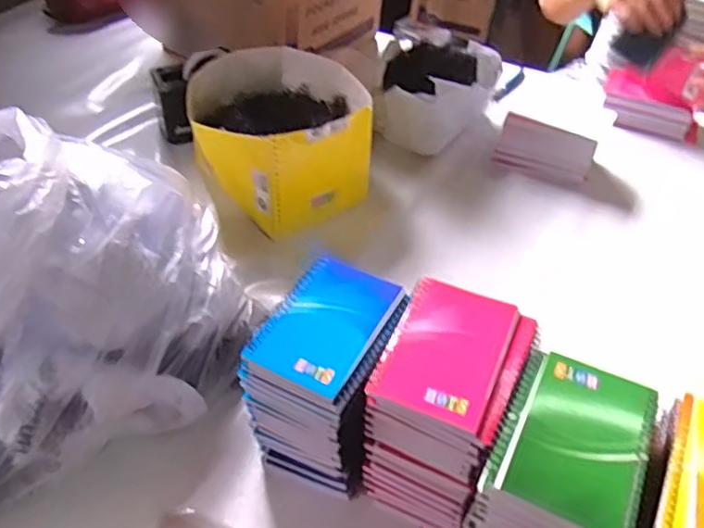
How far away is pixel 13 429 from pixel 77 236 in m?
0.16

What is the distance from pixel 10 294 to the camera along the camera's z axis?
0.45m

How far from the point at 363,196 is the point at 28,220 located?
456mm

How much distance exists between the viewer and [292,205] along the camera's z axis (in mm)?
752

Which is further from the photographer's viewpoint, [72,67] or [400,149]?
[72,67]

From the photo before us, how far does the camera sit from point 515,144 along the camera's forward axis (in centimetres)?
88.5

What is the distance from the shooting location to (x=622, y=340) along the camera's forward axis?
2.360 ft

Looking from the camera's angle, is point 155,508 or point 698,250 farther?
point 698,250

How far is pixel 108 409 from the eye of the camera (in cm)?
50.9

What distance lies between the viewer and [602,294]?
76.0cm

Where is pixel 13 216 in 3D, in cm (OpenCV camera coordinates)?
(-25.9, -3.6, 46.4)

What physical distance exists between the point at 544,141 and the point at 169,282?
1.881 feet

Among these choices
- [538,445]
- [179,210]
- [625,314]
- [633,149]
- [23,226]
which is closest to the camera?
[538,445]

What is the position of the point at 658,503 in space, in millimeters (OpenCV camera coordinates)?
(196, 154, 407)

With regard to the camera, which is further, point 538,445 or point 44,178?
point 44,178

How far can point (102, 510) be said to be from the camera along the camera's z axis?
0.51 meters

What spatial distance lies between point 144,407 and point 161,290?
10.1 cm

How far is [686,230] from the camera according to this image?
2.695 ft

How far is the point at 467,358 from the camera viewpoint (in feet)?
1.55

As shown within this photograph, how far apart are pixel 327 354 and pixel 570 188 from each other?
52.8 centimetres

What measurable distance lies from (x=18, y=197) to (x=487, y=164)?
25.38 inches

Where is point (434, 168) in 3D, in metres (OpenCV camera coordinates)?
(0.120, -0.139, 0.907)

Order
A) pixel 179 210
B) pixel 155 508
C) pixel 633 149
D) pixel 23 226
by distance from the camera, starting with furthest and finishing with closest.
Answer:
pixel 633 149, pixel 179 210, pixel 155 508, pixel 23 226
